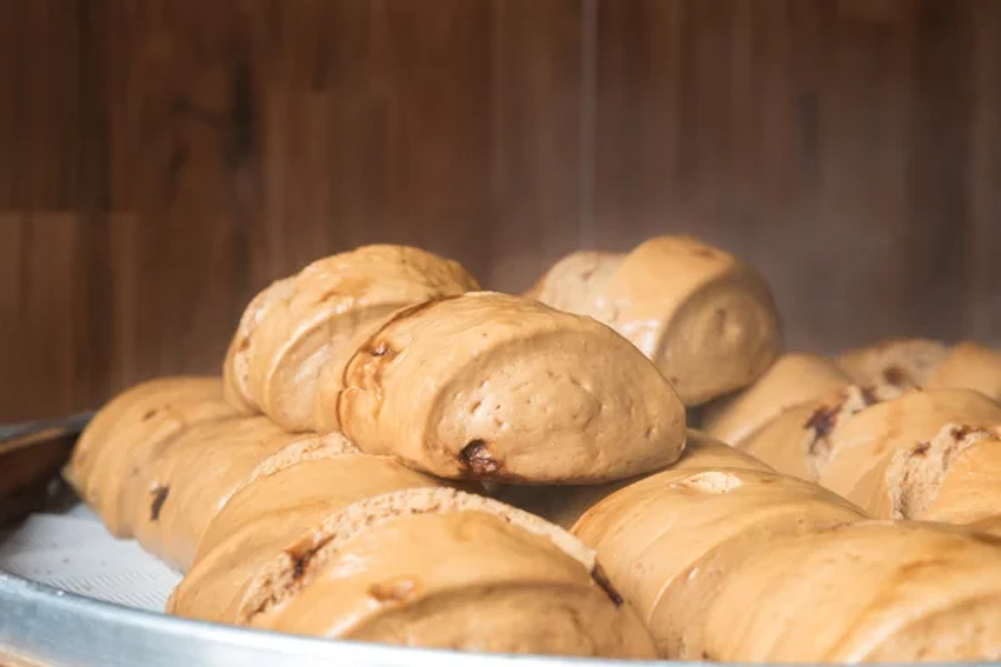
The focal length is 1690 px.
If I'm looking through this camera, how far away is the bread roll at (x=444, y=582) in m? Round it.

0.30 meters.

